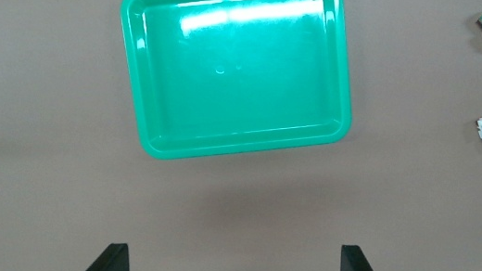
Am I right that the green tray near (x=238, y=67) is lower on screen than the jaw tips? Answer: No
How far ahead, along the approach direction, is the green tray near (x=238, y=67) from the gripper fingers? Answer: About 41.6 centimetres
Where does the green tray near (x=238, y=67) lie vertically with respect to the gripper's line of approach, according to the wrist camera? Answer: 10.5 centimetres up
